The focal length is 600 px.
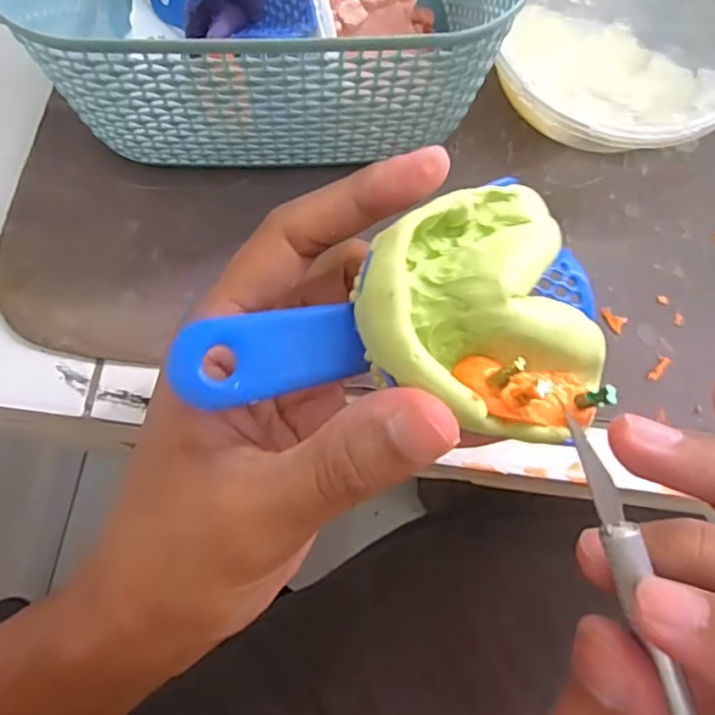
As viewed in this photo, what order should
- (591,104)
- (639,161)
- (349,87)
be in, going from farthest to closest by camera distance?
(639,161)
(591,104)
(349,87)

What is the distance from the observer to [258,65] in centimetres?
16.6

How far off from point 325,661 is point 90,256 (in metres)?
0.30

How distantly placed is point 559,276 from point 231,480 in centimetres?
9.9

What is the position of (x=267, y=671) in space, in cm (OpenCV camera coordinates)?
(-5.9, 19.4, 41.3)

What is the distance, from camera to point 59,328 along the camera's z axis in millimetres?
220

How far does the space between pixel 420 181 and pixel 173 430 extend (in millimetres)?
92

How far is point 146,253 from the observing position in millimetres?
226

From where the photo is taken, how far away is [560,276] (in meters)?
0.16

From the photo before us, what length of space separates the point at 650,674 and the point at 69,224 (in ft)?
0.74

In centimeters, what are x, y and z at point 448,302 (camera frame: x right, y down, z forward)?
(2.1, -1.5, 14.2)

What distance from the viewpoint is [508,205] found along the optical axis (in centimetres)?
16.0

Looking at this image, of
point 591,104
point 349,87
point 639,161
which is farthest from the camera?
point 639,161

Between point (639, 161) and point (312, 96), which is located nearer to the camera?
point (312, 96)

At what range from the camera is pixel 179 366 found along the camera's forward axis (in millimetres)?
144

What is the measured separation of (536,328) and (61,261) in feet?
0.58

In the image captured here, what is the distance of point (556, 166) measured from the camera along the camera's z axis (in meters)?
0.25

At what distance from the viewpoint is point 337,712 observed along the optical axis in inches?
15.80

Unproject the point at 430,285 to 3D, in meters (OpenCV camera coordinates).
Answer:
(0.017, -0.019, 0.146)

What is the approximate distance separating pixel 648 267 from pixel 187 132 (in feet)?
0.61

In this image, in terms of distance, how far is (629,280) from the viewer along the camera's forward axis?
0.788ft

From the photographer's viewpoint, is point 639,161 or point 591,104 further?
point 639,161

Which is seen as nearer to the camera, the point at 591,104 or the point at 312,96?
the point at 312,96
